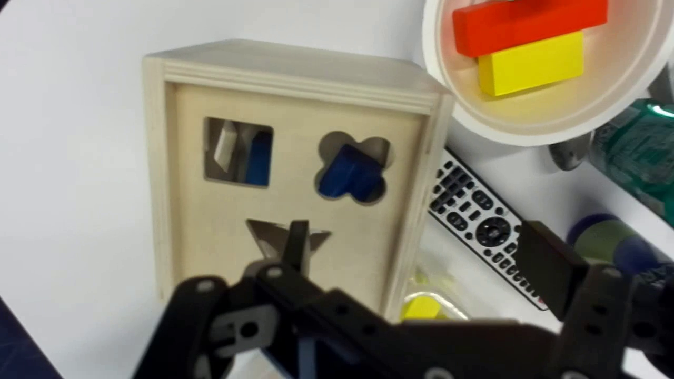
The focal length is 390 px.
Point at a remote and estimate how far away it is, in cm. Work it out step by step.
Location: (493, 231)
Edges: (473, 252), (512, 210)
Size in the image = sqrt((512 - 473)**2 + (252 - 210)**2) = 57 px
Actual size ~ 4.9 cm
Depth = focal length * actual size / size in the image = 390 * 4.9 / 57 = 33.5 cm
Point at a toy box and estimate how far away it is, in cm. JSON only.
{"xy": [295, 158], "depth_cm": 19.3}
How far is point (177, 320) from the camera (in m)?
0.094
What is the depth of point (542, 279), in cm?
14.0
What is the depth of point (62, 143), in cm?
33.5
